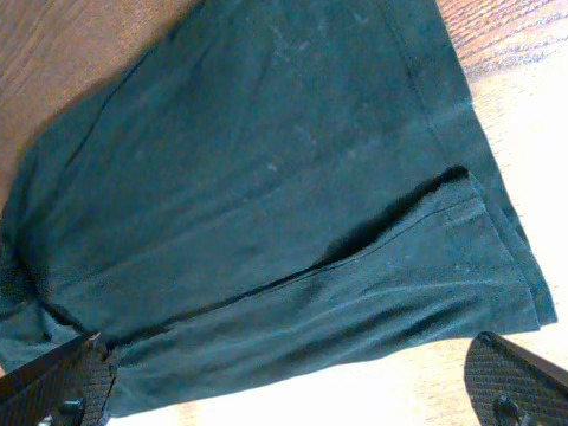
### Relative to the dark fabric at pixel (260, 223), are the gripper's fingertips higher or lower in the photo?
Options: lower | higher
lower

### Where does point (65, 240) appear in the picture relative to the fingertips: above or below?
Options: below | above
above

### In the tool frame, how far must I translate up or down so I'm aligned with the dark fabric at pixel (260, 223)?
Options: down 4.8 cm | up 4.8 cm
down 4.8 cm

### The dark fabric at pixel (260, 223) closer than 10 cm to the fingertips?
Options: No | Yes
No

